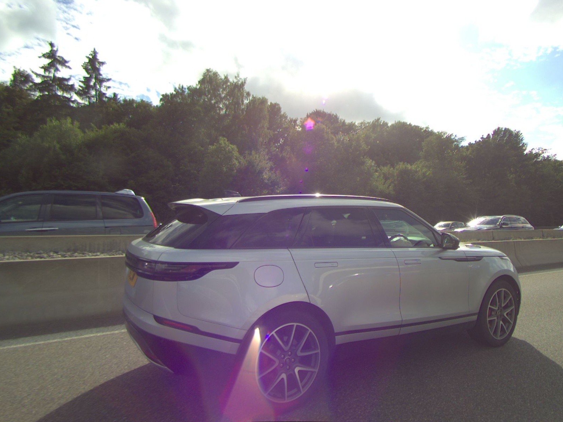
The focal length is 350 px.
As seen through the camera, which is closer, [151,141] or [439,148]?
[151,141]

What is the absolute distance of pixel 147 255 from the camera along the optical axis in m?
2.25

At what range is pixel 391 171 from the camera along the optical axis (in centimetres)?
5017

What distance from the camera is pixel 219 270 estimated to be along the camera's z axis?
7.83 feet

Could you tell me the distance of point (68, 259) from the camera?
2.01 metres

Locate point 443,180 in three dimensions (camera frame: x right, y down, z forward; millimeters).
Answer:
(23741, -4240, 50120)

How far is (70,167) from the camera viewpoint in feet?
118

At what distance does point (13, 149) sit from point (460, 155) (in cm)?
6497

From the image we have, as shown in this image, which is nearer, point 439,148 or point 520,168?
point 439,148

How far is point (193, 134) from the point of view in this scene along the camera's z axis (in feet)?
169

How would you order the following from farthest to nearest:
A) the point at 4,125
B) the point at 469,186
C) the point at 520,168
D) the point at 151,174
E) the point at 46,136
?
the point at 520,168, the point at 469,186, the point at 4,125, the point at 151,174, the point at 46,136

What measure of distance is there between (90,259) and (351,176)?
4177 centimetres

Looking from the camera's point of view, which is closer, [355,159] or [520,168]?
[355,159]

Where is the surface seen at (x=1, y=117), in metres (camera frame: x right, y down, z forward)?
(-37.35, -11.91, 47.65)

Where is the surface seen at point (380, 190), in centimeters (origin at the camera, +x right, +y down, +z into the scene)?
(1319, -256, 4544)

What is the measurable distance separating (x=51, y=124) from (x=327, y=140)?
30.9m

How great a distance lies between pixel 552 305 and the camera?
18.6 ft

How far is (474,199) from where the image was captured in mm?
54032

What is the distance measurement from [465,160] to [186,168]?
48.2 metres

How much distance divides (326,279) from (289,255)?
0.39 m

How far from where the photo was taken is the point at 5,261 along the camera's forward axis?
1878mm

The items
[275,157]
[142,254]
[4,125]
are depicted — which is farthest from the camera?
[275,157]

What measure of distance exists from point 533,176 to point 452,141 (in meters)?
24.9
